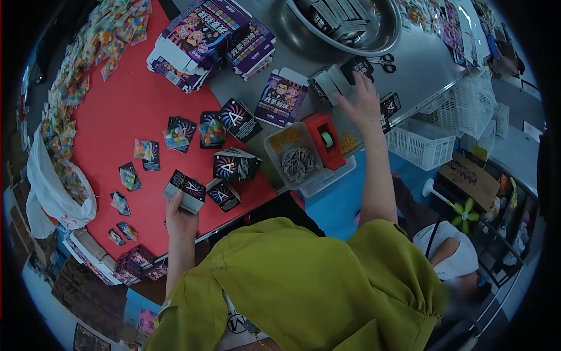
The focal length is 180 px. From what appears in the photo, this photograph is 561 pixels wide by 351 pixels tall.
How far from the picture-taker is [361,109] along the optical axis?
320 mm

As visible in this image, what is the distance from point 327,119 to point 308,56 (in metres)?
0.220

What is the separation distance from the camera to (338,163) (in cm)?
45.5

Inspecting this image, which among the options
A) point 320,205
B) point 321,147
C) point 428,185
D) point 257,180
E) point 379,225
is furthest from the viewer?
point 428,185

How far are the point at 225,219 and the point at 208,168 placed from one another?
0.171 meters

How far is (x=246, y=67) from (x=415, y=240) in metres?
1.285

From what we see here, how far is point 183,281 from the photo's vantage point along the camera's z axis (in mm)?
201

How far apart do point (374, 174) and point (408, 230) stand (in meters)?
1.070

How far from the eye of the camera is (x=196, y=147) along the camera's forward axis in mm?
423

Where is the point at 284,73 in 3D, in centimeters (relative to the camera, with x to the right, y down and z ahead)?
(1.9, -25.0, 39.0)

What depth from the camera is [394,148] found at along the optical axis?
3.342ft

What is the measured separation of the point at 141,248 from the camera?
0.518 metres

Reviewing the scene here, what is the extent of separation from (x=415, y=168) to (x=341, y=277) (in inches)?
75.21

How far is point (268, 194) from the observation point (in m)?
0.513

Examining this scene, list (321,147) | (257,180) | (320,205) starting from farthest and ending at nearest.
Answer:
1. (320,205)
2. (257,180)
3. (321,147)

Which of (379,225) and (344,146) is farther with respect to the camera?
(344,146)

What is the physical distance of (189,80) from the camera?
0.298m

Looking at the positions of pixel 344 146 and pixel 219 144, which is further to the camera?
pixel 344 146

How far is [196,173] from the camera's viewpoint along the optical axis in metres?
0.445

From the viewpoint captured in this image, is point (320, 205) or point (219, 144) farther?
point (320, 205)

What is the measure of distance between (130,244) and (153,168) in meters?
0.398

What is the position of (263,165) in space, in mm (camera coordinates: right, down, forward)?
(-40, -29, 521)

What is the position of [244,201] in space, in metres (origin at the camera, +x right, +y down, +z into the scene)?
(-0.094, 0.074, 0.507)
